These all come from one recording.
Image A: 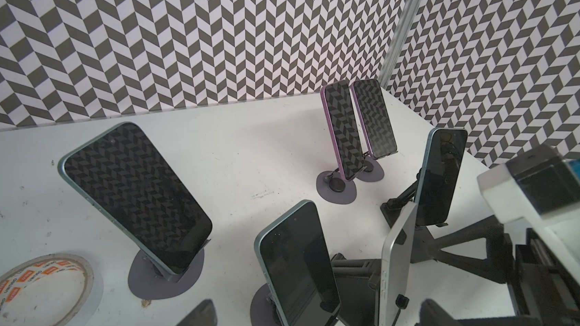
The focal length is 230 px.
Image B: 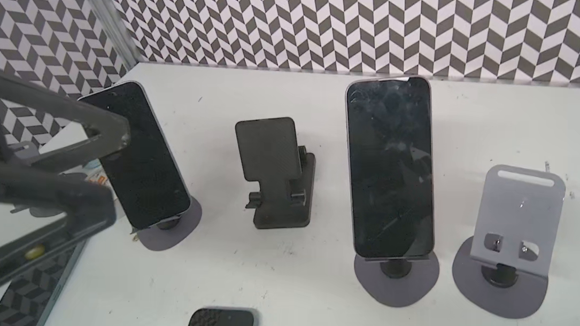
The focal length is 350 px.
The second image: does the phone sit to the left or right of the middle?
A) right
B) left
A)
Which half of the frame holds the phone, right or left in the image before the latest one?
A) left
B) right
A)
